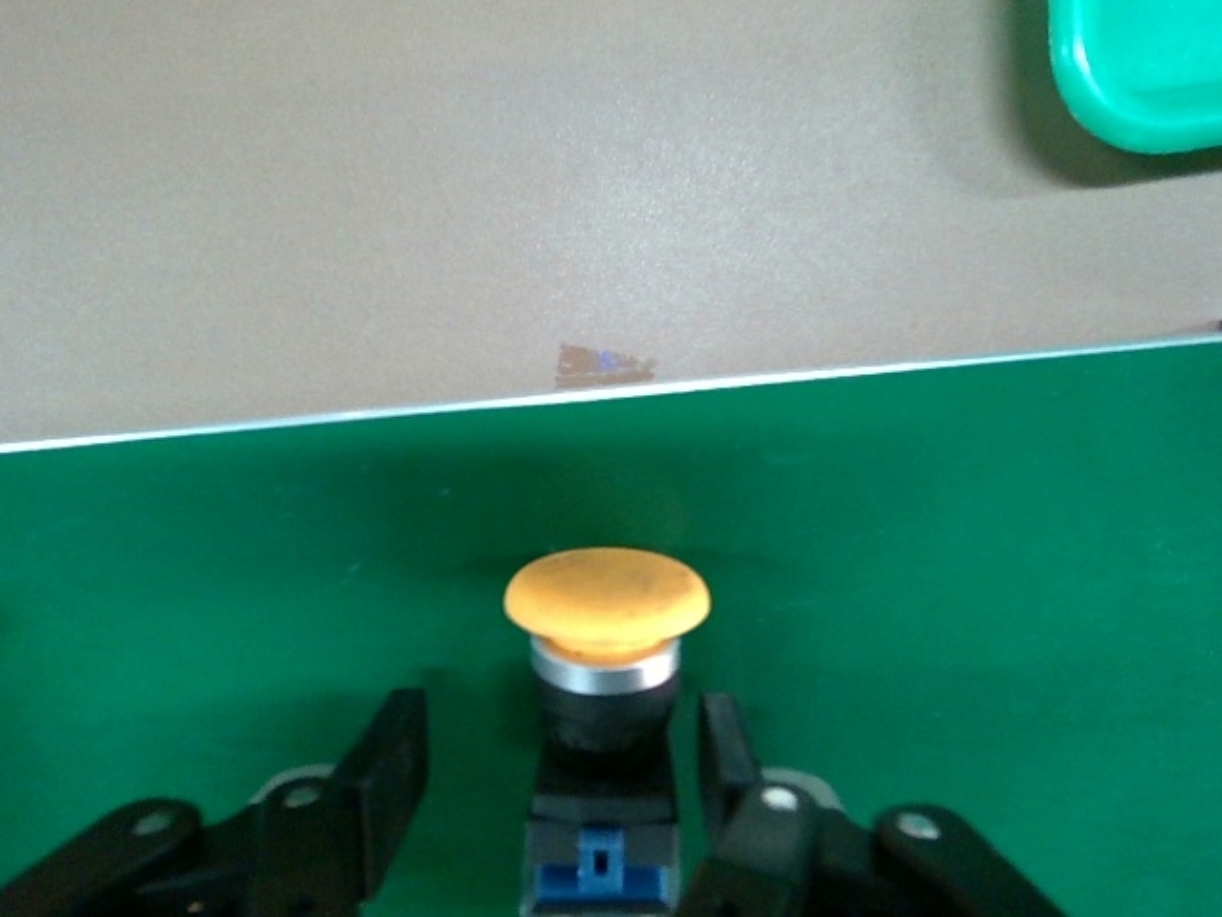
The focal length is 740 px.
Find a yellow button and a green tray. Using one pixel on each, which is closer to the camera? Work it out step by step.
Yellow button: pixel (604, 606), depth ≈ 13.5 cm
Green tray: pixel (961, 564), depth ≈ 15.8 cm
Comparison: 13.5 < 15.8
Closer to the camera: yellow button
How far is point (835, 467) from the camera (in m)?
0.156
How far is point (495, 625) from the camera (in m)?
0.161
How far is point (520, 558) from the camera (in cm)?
15.9
